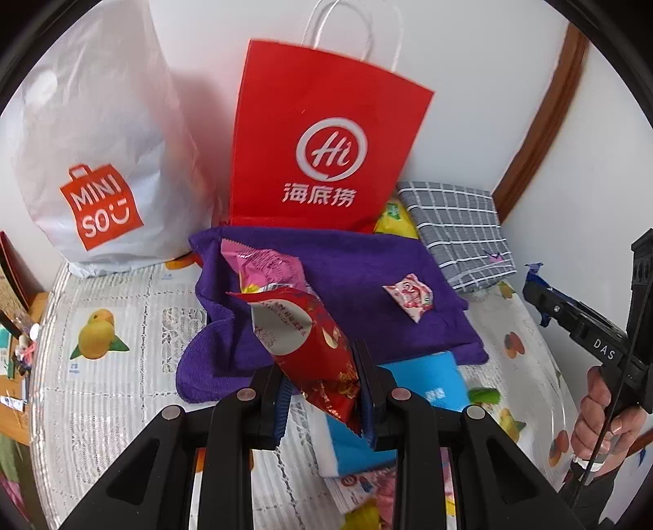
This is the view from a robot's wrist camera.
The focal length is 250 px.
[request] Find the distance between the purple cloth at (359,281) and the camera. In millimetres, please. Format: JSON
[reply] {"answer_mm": 347}
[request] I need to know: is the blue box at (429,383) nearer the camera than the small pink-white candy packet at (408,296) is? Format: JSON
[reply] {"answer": true}
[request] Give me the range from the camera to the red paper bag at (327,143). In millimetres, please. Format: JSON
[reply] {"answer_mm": 252}
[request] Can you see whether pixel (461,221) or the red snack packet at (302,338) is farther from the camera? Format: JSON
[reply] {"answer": "pixel (461,221)"}
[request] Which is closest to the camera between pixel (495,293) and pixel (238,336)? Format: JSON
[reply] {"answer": "pixel (238,336)"}
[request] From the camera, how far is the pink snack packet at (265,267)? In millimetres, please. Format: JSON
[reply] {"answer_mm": 240}
